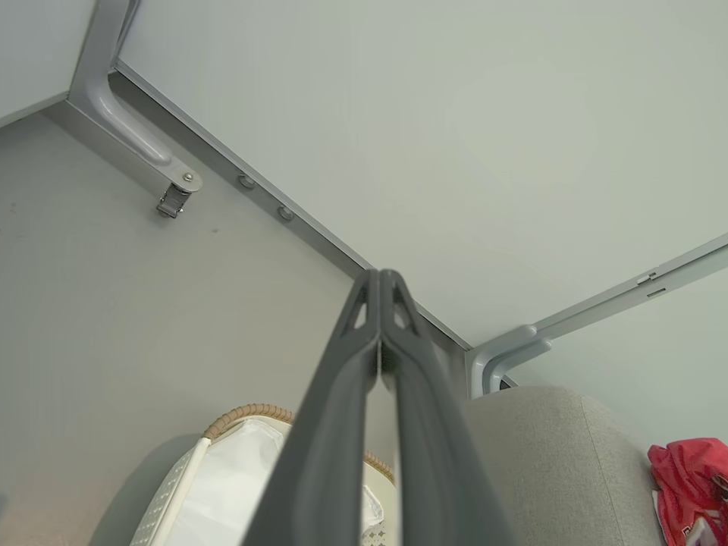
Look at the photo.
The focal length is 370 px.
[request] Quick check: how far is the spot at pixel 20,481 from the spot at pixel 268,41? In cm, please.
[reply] 66.3 cm
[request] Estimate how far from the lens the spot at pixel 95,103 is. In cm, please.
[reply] 54.2 cm
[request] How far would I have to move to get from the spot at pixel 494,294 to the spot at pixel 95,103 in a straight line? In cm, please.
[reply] 81.4 cm
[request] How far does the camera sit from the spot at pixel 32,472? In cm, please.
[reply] 36.6 cm
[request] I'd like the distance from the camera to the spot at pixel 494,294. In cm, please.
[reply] 83.6 cm
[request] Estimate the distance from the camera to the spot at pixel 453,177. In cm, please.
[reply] 68.1 cm
